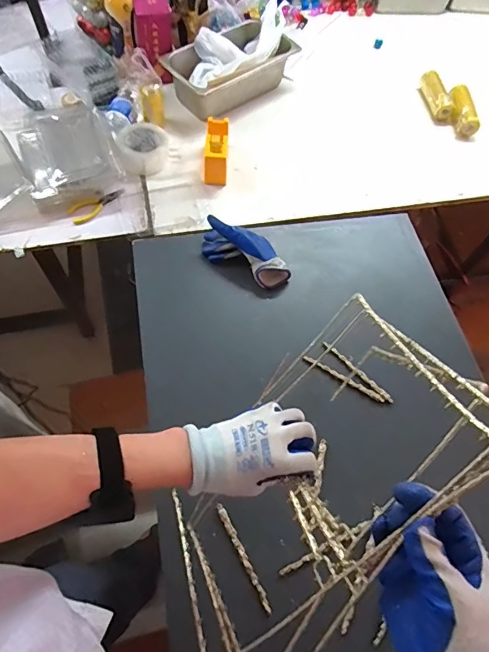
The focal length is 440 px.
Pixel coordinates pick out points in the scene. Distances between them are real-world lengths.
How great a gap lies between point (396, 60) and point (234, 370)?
41.26 inches

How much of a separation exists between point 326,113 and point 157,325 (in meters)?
0.724

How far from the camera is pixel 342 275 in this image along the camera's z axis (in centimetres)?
89.8

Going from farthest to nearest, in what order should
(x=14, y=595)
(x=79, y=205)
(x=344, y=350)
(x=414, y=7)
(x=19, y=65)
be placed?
(x=414, y=7) > (x=19, y=65) > (x=79, y=205) > (x=344, y=350) > (x=14, y=595)

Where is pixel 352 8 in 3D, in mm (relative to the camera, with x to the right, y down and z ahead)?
(329, -968, 1336)

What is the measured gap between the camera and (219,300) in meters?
0.854

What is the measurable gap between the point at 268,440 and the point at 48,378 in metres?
1.236

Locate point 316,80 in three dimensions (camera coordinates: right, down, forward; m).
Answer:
(0.195, -0.665, 1.191)

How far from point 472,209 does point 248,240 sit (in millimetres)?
1362

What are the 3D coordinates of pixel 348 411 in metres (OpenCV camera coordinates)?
(0.181, 0.149, 0.766)

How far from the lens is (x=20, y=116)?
3.335 ft

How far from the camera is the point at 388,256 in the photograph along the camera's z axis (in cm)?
91.5

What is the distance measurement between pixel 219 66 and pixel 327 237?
0.490m

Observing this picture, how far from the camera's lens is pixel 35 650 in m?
0.296

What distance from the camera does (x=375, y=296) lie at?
0.880m

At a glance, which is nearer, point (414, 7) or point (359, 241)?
point (359, 241)

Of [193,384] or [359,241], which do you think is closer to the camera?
[193,384]

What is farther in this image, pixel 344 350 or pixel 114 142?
pixel 114 142

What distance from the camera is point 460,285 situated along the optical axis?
5.693 ft

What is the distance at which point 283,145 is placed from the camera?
42.14 inches

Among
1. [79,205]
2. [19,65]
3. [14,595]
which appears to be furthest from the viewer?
[19,65]

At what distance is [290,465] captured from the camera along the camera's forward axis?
0.432 meters

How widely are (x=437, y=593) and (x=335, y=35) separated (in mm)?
1442
